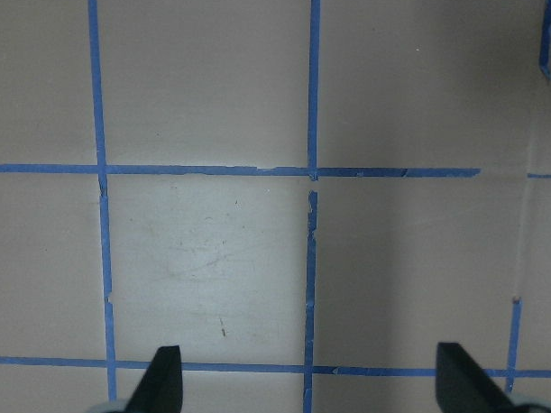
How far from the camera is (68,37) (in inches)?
17.79

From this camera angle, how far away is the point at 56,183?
0.48 meters

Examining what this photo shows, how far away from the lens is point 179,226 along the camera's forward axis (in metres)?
0.48

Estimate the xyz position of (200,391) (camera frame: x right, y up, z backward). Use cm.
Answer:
(-9.2, -22.8, -51.6)

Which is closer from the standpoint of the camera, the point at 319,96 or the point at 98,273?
the point at 319,96

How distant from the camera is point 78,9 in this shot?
44.7 cm

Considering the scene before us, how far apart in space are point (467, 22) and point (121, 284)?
0.48 m

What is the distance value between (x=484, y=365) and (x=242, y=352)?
29.1 centimetres

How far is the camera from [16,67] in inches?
18.05

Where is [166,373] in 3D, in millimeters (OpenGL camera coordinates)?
(-33, -51, -127)

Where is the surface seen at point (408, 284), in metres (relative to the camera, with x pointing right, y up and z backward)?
(0.154, -0.091, -0.488)

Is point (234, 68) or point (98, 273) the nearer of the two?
point (234, 68)

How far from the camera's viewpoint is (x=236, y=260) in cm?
48.8

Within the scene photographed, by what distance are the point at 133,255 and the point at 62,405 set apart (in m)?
0.22

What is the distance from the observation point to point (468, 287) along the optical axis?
1.596 feet

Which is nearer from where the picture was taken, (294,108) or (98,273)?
(294,108)

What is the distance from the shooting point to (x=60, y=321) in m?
0.51

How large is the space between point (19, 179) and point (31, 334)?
7.45 inches

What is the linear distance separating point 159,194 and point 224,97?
0.13m

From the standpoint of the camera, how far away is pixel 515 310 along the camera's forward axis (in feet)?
1.61

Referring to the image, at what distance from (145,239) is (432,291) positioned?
339 millimetres
